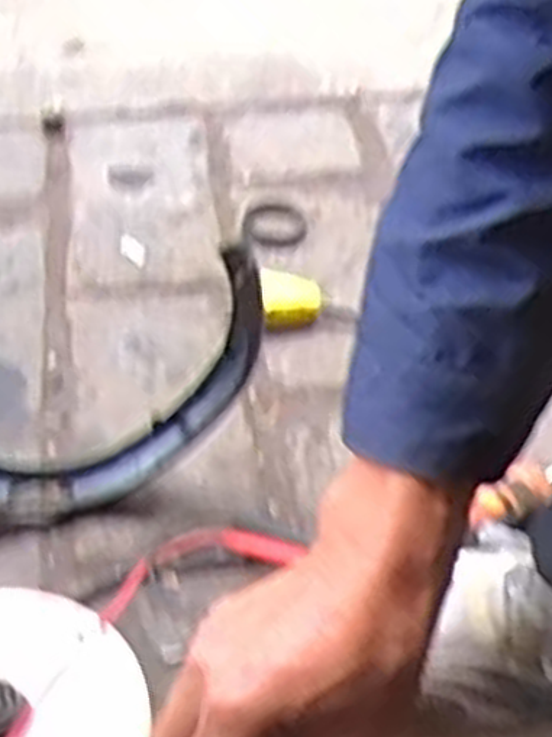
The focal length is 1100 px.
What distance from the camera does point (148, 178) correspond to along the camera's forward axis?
88.0 centimetres

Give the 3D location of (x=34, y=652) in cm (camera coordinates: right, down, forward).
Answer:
(-11.5, 13.5, 50.4)

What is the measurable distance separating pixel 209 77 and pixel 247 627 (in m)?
0.694

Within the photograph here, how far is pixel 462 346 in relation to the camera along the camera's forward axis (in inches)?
15.68

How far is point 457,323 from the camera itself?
398 millimetres

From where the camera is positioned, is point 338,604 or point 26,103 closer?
point 338,604

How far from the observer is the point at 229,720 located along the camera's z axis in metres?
0.386

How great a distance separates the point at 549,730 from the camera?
48.6cm

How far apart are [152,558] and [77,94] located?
53.0 centimetres

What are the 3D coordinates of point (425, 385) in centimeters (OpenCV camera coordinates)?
(5.3, 0.7, 40.2)

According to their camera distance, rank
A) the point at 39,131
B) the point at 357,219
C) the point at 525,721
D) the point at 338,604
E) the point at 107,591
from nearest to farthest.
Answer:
the point at 338,604, the point at 525,721, the point at 107,591, the point at 357,219, the point at 39,131

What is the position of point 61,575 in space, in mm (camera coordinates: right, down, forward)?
(-114, 110, 570)

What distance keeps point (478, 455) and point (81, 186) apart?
1.756 feet

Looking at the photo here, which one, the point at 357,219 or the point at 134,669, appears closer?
the point at 134,669

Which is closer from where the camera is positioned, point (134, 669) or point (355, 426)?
point (355, 426)

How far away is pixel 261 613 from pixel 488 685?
4.67 inches

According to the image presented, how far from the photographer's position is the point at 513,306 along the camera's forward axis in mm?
396

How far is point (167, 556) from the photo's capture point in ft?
1.923

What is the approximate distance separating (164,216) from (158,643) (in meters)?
0.389

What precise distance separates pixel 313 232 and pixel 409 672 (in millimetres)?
482

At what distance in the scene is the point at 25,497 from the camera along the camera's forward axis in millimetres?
605

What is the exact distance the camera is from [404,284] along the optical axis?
0.408 metres

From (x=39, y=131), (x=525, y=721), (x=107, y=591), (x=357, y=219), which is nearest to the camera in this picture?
(x=525, y=721)
